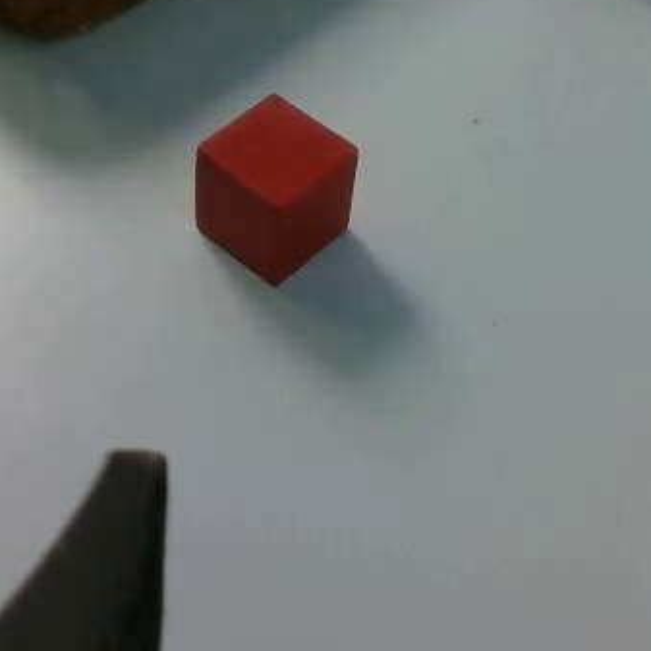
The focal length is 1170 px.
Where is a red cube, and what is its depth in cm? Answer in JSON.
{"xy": [277, 176], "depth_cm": 47.5}
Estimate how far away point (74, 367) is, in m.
0.470
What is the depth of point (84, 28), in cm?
61.3
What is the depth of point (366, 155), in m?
0.555
